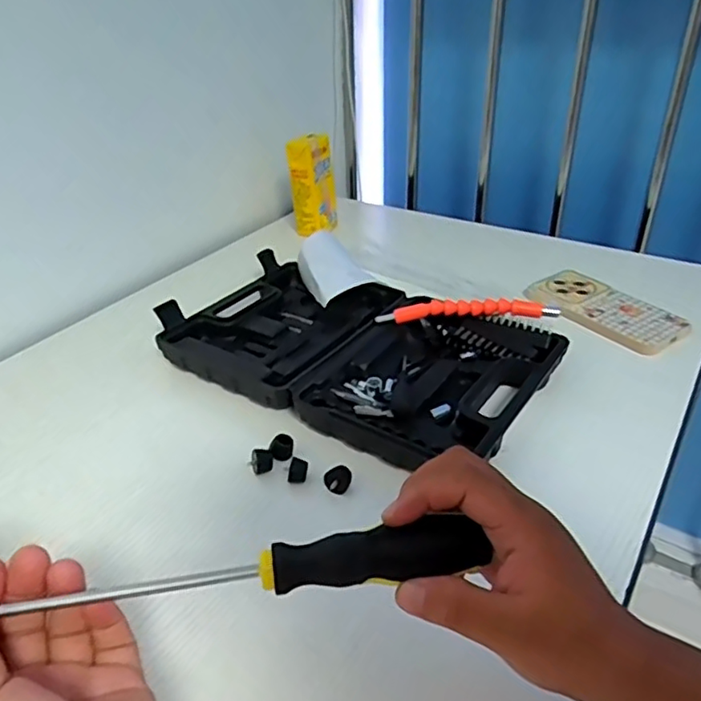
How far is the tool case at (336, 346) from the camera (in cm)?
57.2
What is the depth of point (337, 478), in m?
0.433
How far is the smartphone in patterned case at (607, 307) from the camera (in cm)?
62.3
